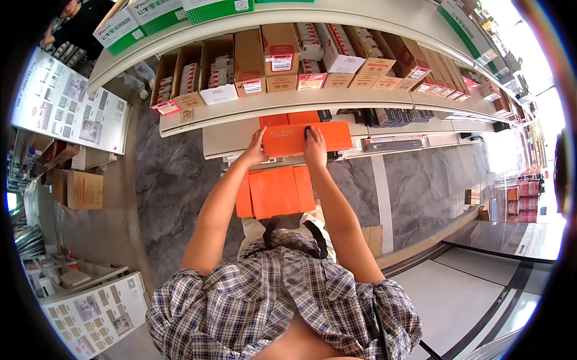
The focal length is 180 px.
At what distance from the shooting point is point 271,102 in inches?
20.48

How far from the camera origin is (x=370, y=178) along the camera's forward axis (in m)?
1.524

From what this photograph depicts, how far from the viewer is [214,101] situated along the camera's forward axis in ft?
1.568

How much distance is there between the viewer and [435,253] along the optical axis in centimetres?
140.8

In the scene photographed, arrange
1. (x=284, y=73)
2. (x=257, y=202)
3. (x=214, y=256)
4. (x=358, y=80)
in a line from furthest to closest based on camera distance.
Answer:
1. (x=257, y=202)
2. (x=358, y=80)
3. (x=284, y=73)
4. (x=214, y=256)

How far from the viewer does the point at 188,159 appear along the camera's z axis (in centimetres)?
143.2

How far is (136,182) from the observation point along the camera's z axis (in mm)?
1349

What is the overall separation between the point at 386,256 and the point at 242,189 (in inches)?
57.27

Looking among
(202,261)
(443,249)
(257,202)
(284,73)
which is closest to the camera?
(202,261)

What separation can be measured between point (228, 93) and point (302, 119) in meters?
0.321

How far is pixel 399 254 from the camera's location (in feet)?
4.712

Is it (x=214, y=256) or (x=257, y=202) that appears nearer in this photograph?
(x=214, y=256)

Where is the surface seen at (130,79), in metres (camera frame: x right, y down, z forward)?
(-1.656, -0.984, 1.197)

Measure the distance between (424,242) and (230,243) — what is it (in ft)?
6.421

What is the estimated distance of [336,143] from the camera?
627 mm

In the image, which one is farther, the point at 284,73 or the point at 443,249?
the point at 443,249

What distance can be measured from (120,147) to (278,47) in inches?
81.72

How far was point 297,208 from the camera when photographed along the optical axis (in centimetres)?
123.7

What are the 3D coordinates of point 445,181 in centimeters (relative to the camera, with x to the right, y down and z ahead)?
(192.1, 10.0, 164.1)

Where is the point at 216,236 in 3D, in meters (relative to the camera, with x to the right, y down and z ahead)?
(-0.147, 0.130, 0.341)

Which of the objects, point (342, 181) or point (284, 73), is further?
point (342, 181)

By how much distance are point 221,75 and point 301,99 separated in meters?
0.253

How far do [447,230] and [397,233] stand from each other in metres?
0.851
